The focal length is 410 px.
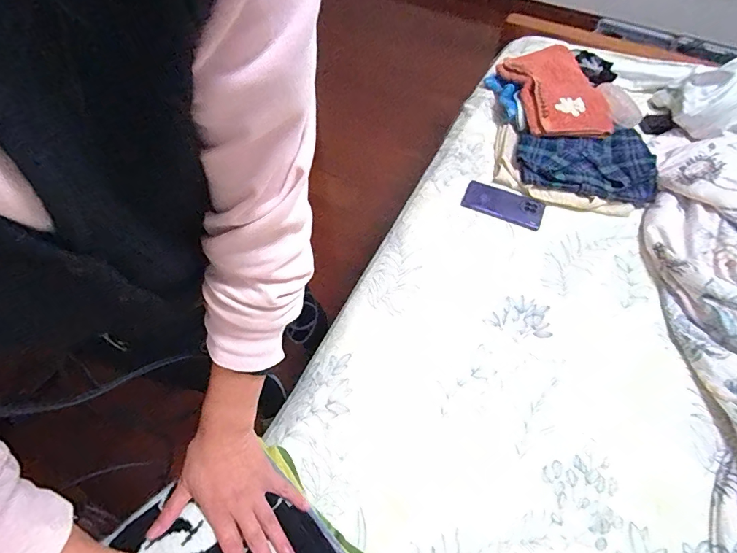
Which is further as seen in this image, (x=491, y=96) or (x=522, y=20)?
(x=522, y=20)

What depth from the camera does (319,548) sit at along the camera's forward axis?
44.7 cm

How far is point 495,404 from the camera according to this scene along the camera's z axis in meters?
0.670

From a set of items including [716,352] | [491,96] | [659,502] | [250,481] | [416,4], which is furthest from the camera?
[416,4]

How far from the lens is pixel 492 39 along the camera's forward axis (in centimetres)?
166.9

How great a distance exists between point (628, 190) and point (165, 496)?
1012 mm

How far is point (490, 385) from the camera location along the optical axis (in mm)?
685

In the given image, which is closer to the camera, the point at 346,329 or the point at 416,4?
the point at 346,329

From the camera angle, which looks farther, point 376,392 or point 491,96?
point 491,96

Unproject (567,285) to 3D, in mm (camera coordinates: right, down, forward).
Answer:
(392, 18, 800)

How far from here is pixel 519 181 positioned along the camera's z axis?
3.009ft

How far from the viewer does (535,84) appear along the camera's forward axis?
39.78 inches

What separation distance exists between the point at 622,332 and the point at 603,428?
19.7 centimetres

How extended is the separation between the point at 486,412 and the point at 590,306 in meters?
0.314

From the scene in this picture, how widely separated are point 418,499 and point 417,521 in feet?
0.093

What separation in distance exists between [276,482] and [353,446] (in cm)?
19.8

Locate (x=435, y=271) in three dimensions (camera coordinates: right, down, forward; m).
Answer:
(0.133, -0.011, 0.802)

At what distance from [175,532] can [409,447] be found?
344 mm

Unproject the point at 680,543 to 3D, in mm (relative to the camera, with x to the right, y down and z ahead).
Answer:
(453, 387, 588)

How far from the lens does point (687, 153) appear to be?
92.0 centimetres

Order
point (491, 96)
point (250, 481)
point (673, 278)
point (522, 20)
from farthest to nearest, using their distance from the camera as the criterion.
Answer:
point (522, 20), point (491, 96), point (673, 278), point (250, 481)

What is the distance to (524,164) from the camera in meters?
0.932

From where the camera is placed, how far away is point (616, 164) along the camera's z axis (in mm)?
929
